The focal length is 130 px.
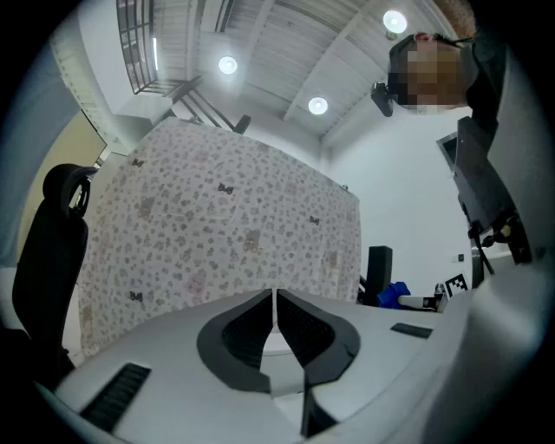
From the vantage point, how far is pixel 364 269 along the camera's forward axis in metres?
1.840

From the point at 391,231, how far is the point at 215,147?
2411 millimetres

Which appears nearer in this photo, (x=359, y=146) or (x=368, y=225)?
(x=368, y=225)

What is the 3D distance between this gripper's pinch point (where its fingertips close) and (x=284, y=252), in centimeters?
63.6

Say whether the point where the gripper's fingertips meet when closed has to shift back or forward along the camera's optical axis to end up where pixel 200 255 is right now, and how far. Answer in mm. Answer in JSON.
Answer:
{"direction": "forward", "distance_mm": 457}

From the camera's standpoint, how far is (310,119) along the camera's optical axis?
3655mm

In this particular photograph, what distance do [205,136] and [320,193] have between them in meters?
0.882

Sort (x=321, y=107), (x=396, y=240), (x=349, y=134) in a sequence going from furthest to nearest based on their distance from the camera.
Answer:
1. (x=349, y=134)
2. (x=321, y=107)
3. (x=396, y=240)

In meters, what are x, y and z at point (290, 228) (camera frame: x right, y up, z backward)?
(0.075, -0.045, -0.779)

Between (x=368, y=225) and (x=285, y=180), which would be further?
(x=368, y=225)

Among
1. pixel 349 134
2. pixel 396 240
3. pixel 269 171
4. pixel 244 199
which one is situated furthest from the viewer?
pixel 349 134

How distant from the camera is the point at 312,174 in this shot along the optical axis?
948 mm

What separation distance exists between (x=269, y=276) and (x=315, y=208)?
0.539m

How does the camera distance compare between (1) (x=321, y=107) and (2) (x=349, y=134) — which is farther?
(2) (x=349, y=134)

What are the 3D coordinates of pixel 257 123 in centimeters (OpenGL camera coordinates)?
(-59.6, 274.5, -316.4)

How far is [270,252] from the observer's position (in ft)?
2.285

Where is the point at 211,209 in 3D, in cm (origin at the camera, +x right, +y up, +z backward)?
(-34.4, 5.9, -62.6)

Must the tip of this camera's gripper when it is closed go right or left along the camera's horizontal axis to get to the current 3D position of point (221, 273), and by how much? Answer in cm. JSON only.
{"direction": "left", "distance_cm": 28.4}

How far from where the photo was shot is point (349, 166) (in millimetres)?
2907

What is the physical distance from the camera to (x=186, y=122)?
65.3cm

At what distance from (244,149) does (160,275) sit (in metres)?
0.844

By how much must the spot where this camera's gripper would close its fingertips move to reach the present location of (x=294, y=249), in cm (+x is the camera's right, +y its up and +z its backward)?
(8.7, -11.5, -65.3)

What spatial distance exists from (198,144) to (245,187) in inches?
16.50

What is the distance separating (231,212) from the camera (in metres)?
0.661

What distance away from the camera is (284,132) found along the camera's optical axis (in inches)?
138.70

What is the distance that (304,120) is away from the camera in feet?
12.276

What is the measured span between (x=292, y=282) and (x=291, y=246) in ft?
0.685
